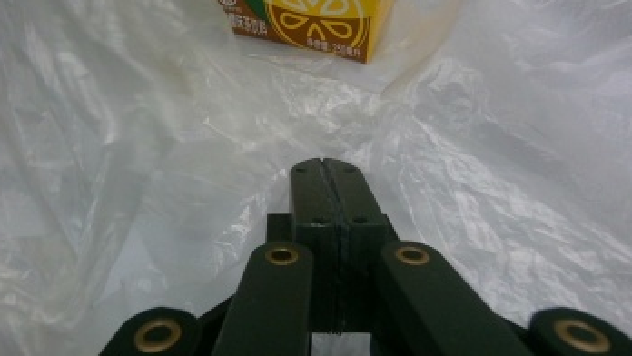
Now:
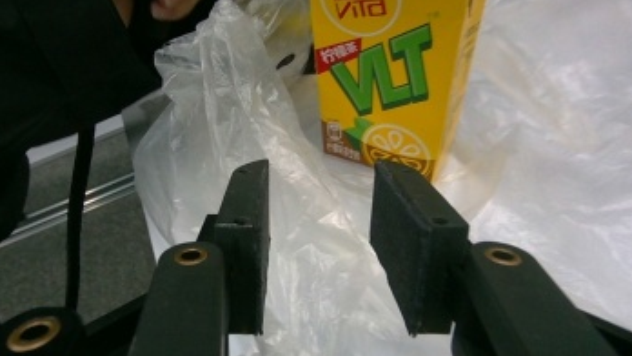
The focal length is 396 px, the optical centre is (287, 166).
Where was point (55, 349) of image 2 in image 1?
on the gripper
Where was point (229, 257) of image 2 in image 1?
on the gripper
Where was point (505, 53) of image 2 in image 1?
out of view
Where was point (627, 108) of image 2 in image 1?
out of view
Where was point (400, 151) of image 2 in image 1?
[321, 10]
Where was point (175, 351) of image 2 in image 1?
on the gripper
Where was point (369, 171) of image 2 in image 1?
[283, 47]
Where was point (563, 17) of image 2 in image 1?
out of view
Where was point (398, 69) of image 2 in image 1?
out of view
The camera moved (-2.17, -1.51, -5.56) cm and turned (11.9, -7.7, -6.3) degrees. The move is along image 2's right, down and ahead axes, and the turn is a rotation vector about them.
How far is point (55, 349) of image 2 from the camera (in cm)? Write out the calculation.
Same point in image 1: it moves with the camera, so can't triangulate
Estimated depth ≈ 5.3 cm
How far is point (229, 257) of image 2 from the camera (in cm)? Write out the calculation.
Same point in image 1: it moves with the camera, so can't triangulate
Estimated depth ≈ 7.5 cm
